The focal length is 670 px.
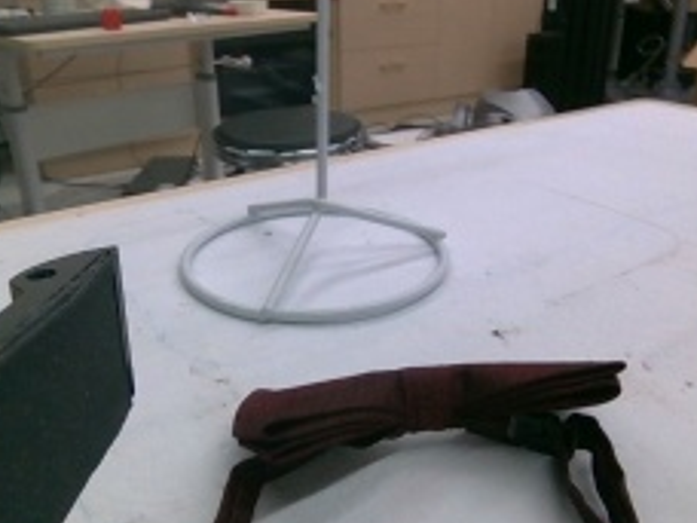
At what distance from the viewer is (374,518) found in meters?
0.19

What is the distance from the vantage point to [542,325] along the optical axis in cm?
28.6

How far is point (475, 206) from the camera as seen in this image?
0.42m

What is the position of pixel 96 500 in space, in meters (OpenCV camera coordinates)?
(-0.073, 0.069, 0.196)

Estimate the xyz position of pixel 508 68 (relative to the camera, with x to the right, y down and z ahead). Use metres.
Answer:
(0.816, -0.980, 3.334)

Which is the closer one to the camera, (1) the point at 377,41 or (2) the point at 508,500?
(2) the point at 508,500

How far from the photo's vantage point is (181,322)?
0.29 metres

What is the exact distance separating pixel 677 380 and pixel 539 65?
3.27 meters

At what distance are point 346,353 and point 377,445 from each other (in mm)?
56

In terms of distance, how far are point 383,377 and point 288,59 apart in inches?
98.29

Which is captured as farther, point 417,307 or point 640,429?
point 417,307

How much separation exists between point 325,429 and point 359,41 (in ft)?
9.26

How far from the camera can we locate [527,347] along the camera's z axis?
10.67 inches

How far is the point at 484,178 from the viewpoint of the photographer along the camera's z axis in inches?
18.44

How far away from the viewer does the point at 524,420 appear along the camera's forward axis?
0.679ft

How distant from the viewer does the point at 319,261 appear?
0.34m

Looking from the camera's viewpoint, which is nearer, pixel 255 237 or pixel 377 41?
pixel 255 237

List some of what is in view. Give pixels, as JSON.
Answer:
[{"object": "bow tie", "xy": [429, 408]}]
